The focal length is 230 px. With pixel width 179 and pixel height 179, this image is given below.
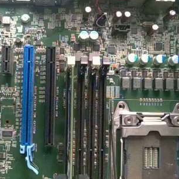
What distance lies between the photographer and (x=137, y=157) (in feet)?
0.721

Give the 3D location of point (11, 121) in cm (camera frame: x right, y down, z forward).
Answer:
(-7.3, 3.0, 20.9)

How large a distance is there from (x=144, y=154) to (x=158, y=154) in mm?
14

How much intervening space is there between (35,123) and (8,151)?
3.6 centimetres

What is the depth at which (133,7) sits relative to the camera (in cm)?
23.2

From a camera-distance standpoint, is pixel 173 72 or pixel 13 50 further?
pixel 173 72

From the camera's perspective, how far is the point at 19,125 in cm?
20.9

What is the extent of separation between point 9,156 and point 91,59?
0.388ft

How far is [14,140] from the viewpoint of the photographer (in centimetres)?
20.8

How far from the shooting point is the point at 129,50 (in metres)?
0.229

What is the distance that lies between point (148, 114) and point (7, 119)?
0.436ft

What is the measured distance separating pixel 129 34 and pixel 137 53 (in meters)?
0.020

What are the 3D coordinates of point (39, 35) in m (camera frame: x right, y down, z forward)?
(-0.048, -0.052, 0.218)

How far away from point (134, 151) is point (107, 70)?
7.9 centimetres

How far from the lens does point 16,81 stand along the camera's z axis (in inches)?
8.35

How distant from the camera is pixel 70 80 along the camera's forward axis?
0.200 m

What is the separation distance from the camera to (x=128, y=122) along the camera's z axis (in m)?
0.218

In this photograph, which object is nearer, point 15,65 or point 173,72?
point 15,65

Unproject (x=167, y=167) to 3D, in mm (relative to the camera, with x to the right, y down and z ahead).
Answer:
(72, 73, 223)

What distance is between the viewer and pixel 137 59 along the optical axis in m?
0.229

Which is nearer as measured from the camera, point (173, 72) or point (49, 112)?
point (49, 112)
